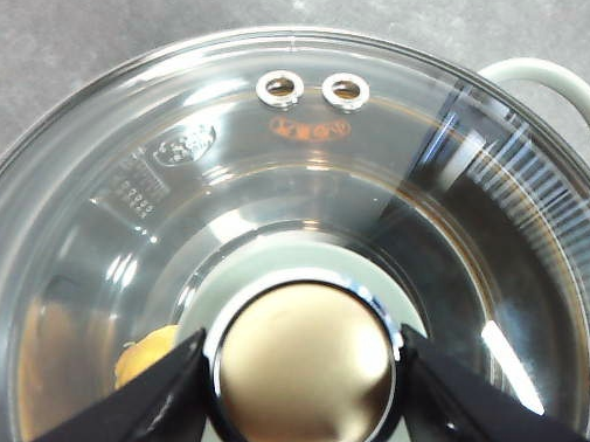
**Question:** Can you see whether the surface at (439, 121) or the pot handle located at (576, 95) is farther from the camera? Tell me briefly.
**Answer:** My answer is the pot handle located at (576, 95).

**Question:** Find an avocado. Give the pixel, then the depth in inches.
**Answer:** I can't answer that: there isn't an avocado in the photo.

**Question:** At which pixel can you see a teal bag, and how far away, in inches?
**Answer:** I can't tell, because I don't see any teal bag.

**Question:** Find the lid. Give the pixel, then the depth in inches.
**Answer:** (272, 190), 7.6 inches

